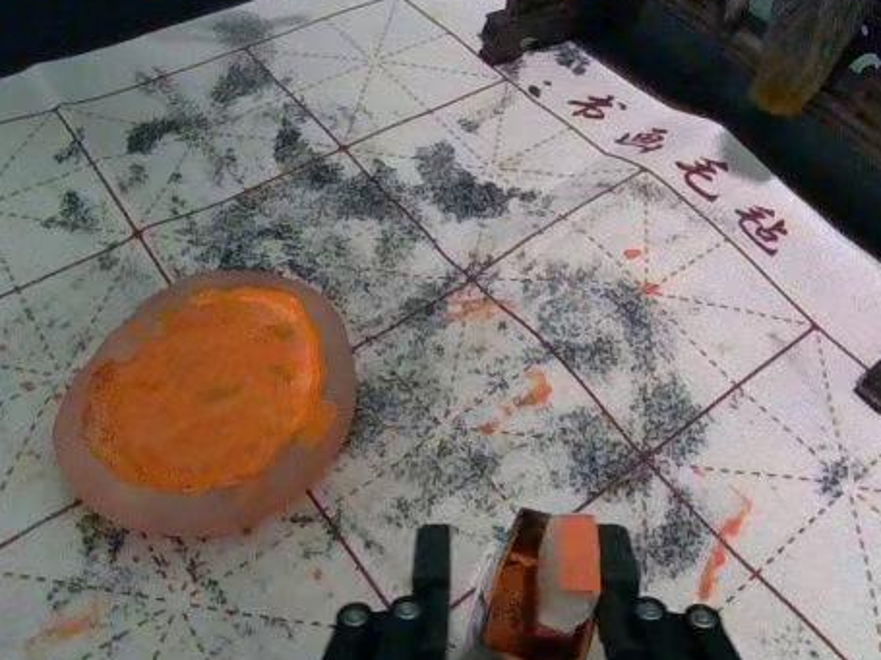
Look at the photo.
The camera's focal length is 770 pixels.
measured depth of the round orange-inked dish ... 25.0 centimeters
the round orange-inked dish - width ... 9.5 centimeters
